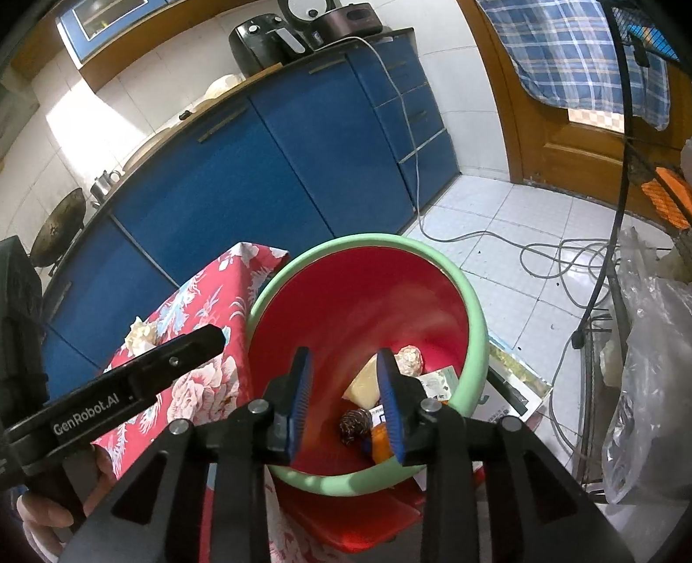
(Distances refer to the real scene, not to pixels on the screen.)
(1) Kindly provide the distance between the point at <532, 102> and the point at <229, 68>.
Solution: 1261 mm
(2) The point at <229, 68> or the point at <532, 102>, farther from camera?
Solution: the point at <229, 68>
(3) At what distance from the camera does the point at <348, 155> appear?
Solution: 821 mm
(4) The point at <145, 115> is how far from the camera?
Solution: 718 mm
